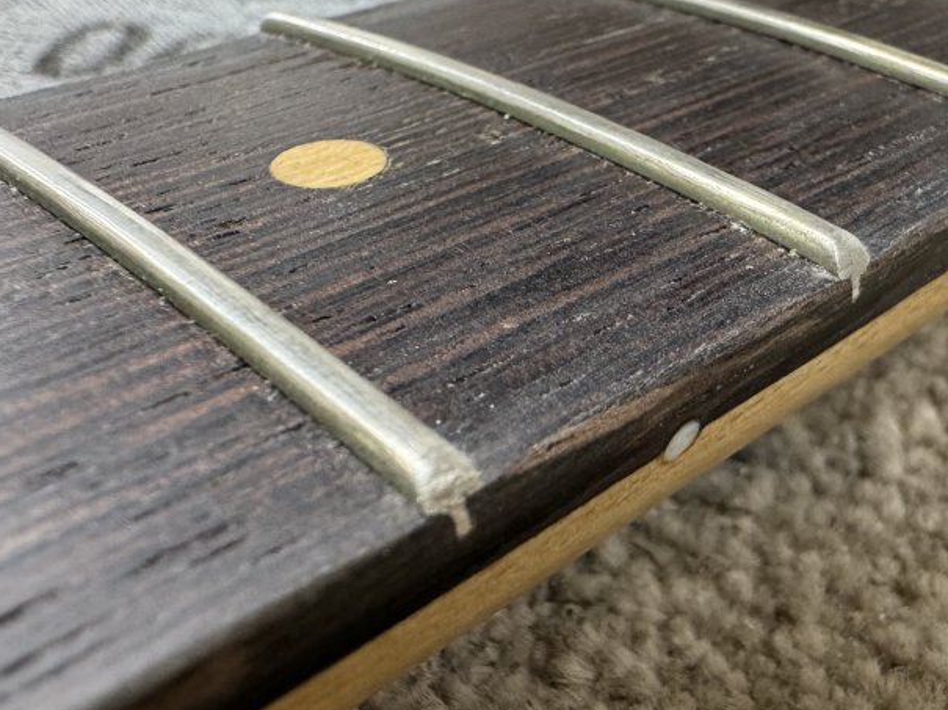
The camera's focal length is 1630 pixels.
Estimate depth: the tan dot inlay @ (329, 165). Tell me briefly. The estimated depth of the tan dot inlay @ (329, 165) from the camera is 88 millimetres.
